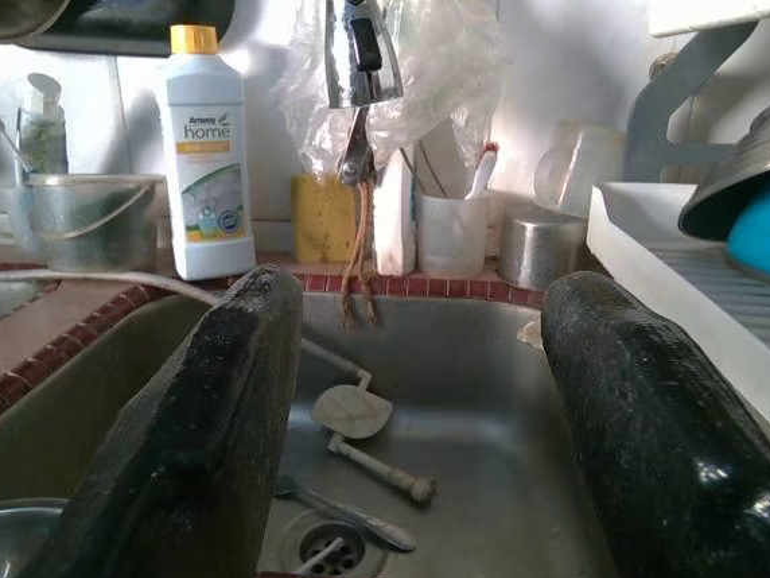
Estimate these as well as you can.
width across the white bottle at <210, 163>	7.2 centimeters.
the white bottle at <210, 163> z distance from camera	49.6 centimeters.
